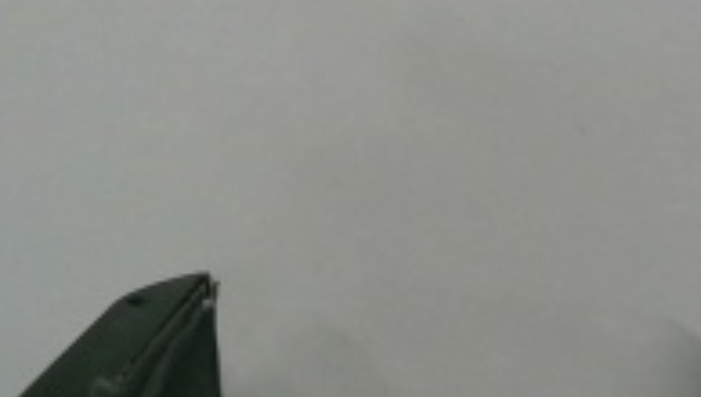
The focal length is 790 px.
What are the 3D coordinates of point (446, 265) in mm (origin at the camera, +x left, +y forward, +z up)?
(-14, 116, -10)

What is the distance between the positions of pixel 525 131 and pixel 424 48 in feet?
0.083

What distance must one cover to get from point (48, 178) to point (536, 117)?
0.262ft

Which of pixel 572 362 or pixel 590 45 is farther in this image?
pixel 590 45

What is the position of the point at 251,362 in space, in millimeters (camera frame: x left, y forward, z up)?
(14, 110, -23)

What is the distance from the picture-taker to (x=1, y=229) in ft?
0.413

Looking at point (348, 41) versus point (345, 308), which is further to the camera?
point (348, 41)

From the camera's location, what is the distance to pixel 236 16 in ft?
0.493

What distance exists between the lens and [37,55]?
148 mm

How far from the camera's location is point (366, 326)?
0.366 feet

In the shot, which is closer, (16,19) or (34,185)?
(34,185)

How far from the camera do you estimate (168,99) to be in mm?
139

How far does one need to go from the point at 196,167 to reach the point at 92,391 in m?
0.070

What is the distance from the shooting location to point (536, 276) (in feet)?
0.374

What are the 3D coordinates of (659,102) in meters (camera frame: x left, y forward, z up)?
(-0.053, 0.132, 0.016)

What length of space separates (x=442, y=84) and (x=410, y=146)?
1.5 cm

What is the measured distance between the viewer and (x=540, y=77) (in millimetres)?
137

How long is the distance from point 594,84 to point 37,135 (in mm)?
94

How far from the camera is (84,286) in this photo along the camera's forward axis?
119 millimetres

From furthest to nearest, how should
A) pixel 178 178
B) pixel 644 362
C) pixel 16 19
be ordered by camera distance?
pixel 16 19, pixel 178 178, pixel 644 362

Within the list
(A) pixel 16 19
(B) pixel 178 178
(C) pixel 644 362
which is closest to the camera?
(C) pixel 644 362

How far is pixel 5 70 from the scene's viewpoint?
5.75 inches
